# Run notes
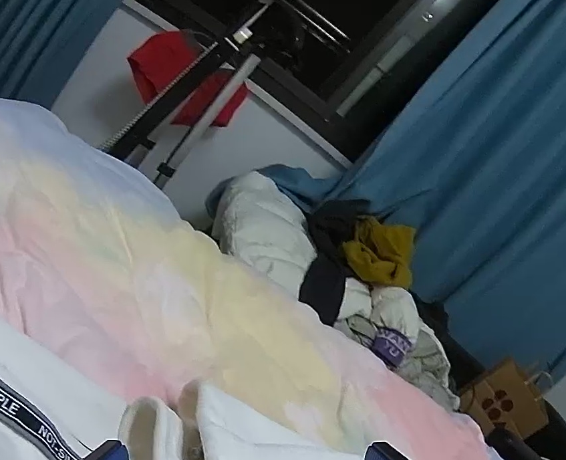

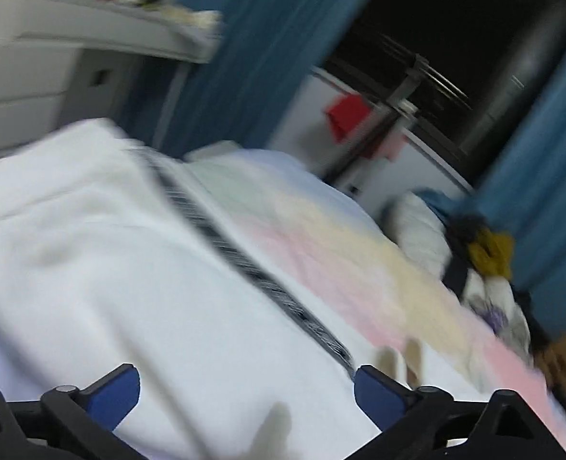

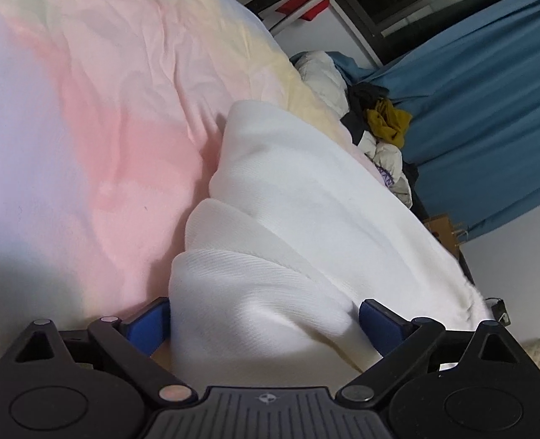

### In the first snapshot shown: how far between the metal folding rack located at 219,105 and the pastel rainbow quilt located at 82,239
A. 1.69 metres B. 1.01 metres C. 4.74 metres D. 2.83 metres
B

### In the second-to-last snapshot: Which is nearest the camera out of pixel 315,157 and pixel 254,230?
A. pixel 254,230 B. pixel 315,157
A

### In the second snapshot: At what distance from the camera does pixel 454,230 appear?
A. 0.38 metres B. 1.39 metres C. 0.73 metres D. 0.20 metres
B

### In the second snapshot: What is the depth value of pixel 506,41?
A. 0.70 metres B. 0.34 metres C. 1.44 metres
C

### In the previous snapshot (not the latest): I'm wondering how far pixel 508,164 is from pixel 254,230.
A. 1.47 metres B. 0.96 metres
A

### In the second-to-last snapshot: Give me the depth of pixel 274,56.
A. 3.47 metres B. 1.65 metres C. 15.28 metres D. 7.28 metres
B

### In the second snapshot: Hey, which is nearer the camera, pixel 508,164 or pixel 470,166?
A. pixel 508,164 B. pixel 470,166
A

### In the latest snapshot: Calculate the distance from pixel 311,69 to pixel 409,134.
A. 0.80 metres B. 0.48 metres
A

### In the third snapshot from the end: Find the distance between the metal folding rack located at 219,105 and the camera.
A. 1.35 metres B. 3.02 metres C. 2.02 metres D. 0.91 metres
A

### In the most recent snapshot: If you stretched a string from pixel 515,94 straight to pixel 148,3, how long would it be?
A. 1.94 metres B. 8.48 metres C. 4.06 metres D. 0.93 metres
A

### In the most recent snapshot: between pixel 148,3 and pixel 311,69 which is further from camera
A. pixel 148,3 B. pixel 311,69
B

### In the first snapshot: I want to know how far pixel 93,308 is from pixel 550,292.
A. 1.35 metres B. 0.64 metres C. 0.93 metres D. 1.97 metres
D

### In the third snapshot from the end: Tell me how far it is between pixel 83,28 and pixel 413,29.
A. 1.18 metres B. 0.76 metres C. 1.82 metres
A

